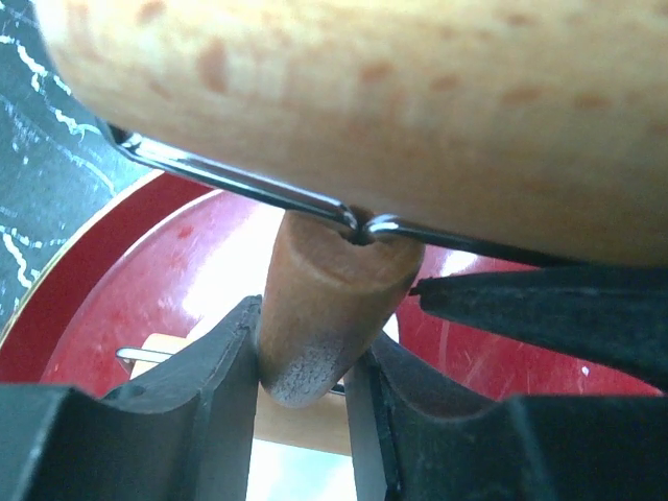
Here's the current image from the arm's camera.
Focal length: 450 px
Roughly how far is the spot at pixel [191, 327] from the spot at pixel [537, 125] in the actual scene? About 16.9 cm.
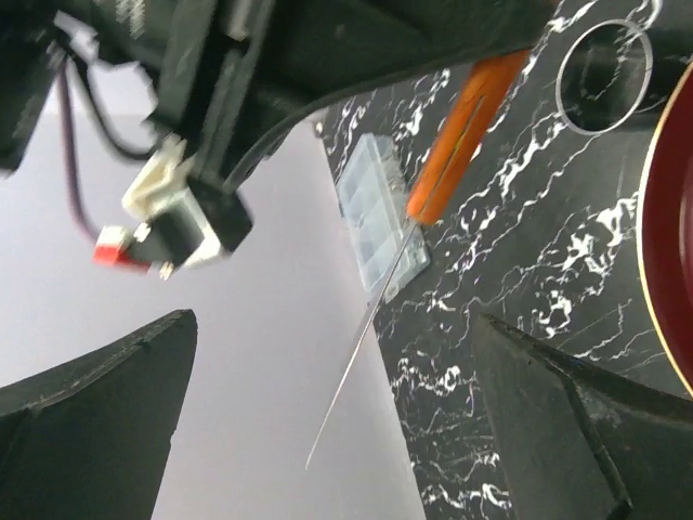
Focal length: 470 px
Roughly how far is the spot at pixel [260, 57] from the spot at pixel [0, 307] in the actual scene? About 65.1 cm.
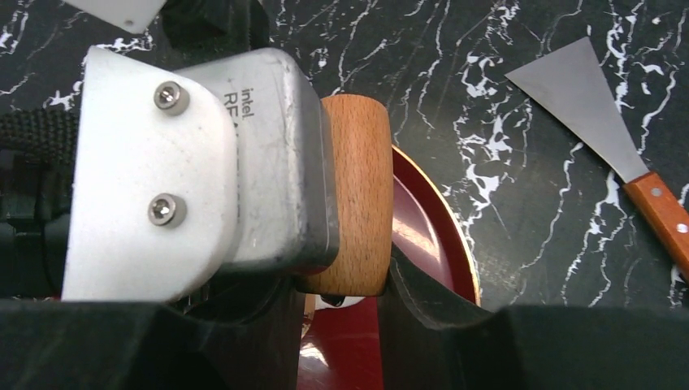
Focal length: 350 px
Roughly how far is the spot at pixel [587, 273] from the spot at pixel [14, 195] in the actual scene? About 33.3 cm.
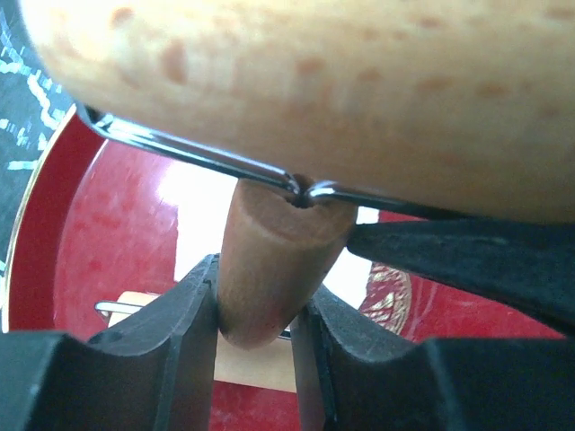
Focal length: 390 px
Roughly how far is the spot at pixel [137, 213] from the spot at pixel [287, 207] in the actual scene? About 13.3 cm.
